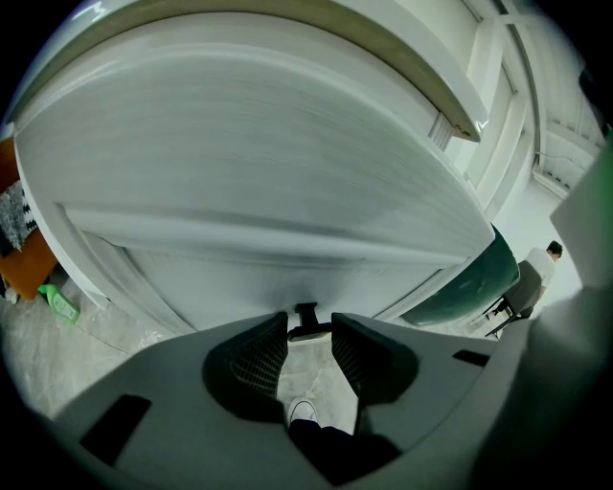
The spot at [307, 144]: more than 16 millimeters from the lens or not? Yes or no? yes
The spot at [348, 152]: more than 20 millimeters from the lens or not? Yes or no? yes
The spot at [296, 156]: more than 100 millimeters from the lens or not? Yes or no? no
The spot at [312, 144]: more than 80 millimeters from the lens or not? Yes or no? no
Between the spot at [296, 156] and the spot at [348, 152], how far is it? 1.7 centimeters
